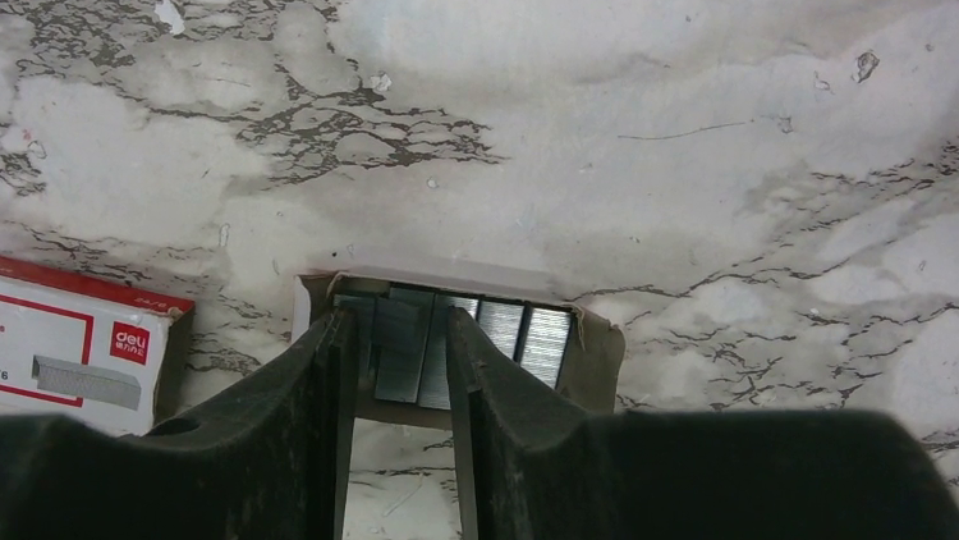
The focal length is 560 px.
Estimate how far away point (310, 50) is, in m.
0.142
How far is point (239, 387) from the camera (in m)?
0.092
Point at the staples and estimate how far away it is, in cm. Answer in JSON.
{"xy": [514, 337], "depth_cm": 15.8}
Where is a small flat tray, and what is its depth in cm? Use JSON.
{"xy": [597, 360], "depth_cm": 15.8}
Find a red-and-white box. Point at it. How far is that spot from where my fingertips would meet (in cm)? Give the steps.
Where the fingertips would meet: at (400, 318), depth ≈ 14.9 cm
Red-and-white box: at (15, 337), depth ≈ 14.0 cm
Forward = object depth − fingertip depth = 14.0 − 14.9 = -0.9 cm
Right of the fingertips ≈ -9.8 cm
Down from the fingertips ≈ 0.4 cm
Straight-line distance = √(forward² + right² + down²) = √((-0.9)² + (-9.8)² + 0.4²) = 9.8 cm
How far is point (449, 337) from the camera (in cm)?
13.4
